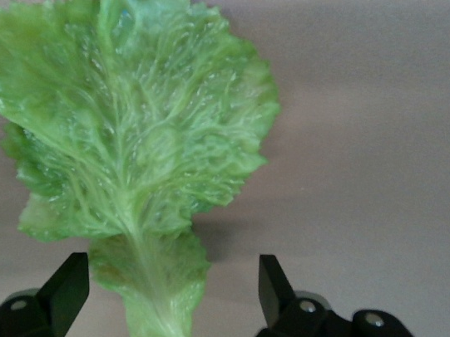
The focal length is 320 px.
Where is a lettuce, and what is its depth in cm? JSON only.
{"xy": [140, 109], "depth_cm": 12.3}
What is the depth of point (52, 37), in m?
0.115
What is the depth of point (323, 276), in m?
0.186
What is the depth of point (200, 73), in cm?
12.4
